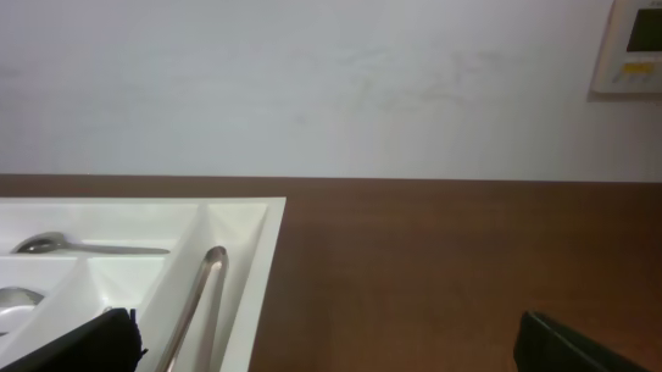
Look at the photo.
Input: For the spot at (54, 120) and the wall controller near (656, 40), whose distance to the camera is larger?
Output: spot at (54, 120)
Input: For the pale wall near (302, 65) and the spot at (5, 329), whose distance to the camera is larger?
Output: pale wall near (302, 65)
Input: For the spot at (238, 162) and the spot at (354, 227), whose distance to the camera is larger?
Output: spot at (238, 162)
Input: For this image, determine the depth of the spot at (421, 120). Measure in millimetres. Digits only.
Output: 597
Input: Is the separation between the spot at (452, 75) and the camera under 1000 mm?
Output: Yes
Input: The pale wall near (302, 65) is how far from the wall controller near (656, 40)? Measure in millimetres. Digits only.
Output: 471
